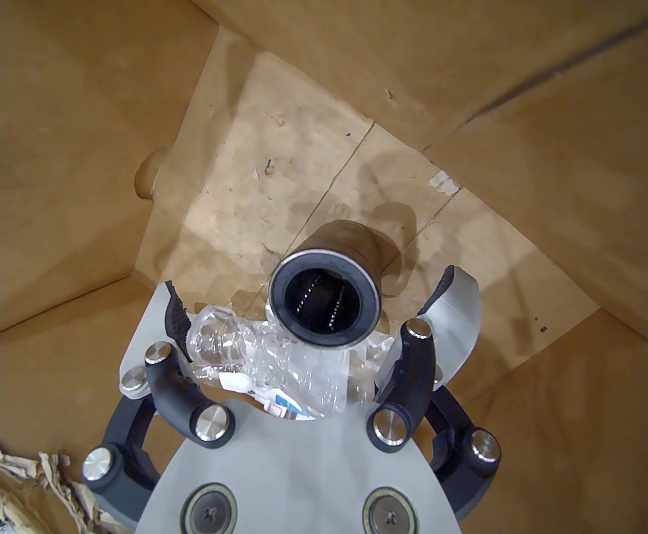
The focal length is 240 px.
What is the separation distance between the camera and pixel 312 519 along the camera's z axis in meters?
0.058

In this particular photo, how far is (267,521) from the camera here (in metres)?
0.057
